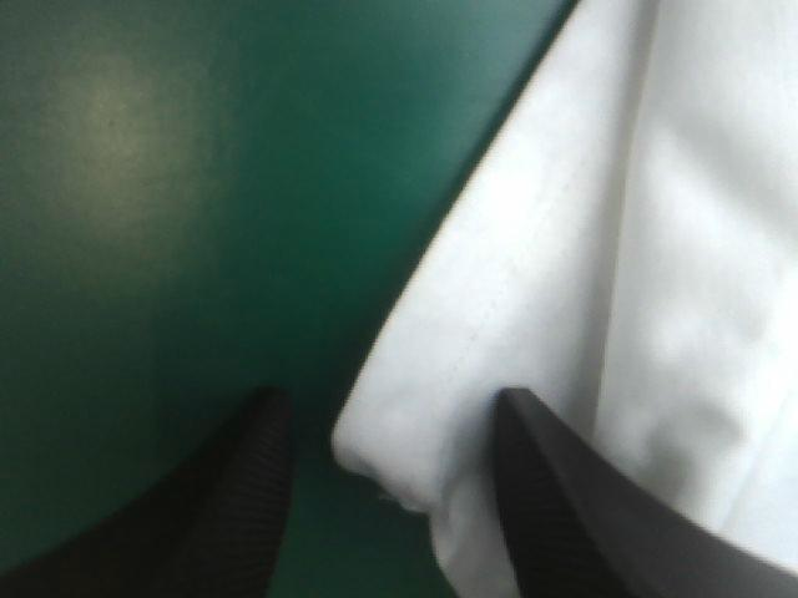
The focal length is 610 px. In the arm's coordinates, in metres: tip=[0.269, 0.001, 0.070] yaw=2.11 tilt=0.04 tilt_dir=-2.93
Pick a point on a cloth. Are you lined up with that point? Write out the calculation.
Cloth: pixel (607, 268)
Where the gripper would land: (402, 430)
Gap right in the image ≈ 0.040 m
Gap up in the image ≈ 0.030 m
Image right, in the arm's axes = (cos(yaw), sin(yaw)) = (cos(2.11), sin(2.11)) = (-0.513, 0.858)
Image up, in the arm's axes = (-sin(yaw), cos(yaw)) = (-0.858, -0.513)
Move = gap right · image right + gap up · image up = 0.040 · (-0.513, 0.858) + 0.030 · (-0.858, -0.513) = (-0.046, 0.019) m
Goal = tip + move = (0.269, 0.001) + (-0.046, 0.019) = (0.223, 0.020) m
Distance to move = √((-0.046)² + 0.019²) = 0.050 m
Lined up (within 0.02 m)? 0.050 ≥ 0.02, so no
